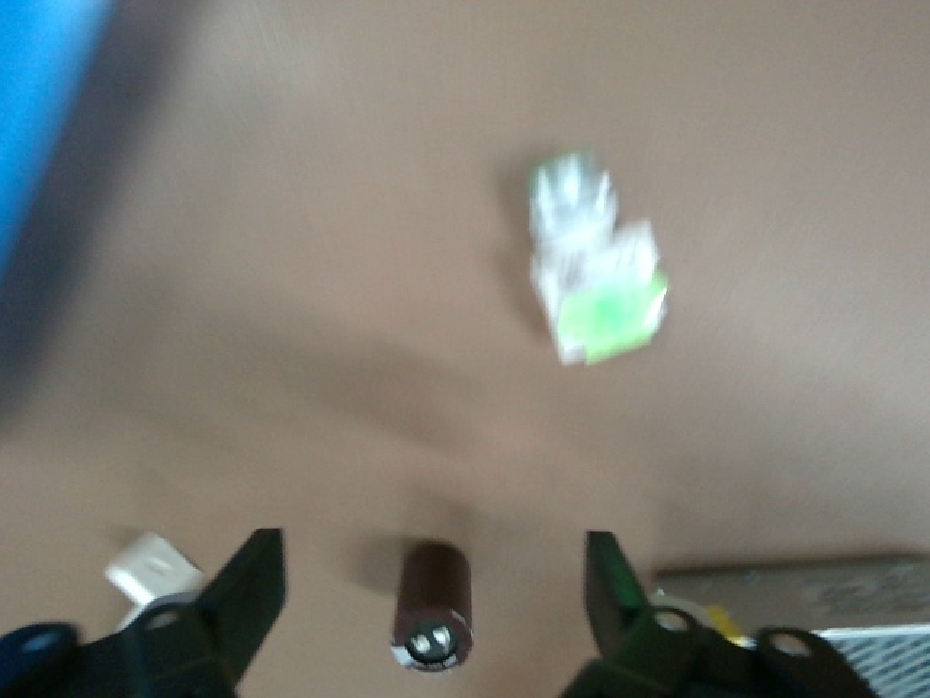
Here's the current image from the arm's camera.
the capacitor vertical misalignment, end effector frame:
3.1 cm down
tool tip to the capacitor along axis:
3.5 cm
